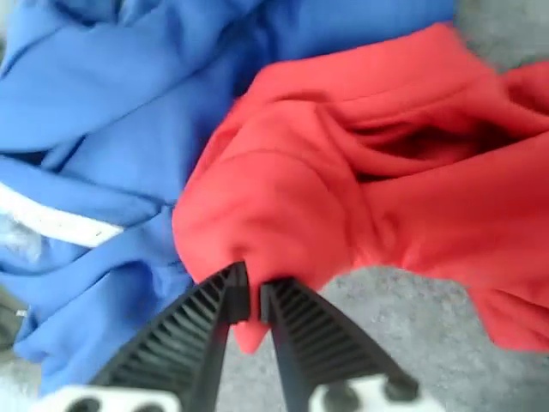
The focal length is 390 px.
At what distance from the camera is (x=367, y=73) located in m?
0.146

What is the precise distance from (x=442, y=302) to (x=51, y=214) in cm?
18.6

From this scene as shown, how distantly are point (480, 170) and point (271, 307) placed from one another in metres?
0.090

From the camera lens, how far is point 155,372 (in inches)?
3.24

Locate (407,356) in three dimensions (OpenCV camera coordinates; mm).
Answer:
(68, 76, 197)

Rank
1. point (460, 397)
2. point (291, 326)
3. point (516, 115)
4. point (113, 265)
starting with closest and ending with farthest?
point (291, 326)
point (516, 115)
point (113, 265)
point (460, 397)

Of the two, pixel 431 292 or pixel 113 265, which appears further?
pixel 431 292

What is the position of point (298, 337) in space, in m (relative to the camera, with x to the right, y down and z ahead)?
(0.006, 0.032, 0.095)

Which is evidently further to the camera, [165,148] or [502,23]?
[502,23]

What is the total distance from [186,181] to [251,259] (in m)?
0.053

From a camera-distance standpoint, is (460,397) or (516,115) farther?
(460,397)

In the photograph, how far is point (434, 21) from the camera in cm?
16.9

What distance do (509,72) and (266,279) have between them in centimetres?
14.0

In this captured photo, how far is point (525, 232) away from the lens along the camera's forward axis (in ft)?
0.457

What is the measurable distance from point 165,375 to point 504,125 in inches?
5.53

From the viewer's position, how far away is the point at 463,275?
150mm

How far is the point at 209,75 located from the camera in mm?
158

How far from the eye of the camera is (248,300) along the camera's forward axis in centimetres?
12.1

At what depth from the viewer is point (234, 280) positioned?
4.65 inches

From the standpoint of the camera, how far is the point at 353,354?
8.7 centimetres

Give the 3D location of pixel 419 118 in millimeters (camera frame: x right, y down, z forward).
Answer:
(55, -33, 146)

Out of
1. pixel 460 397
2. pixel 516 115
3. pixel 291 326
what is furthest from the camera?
pixel 460 397

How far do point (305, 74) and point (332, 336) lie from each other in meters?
0.100
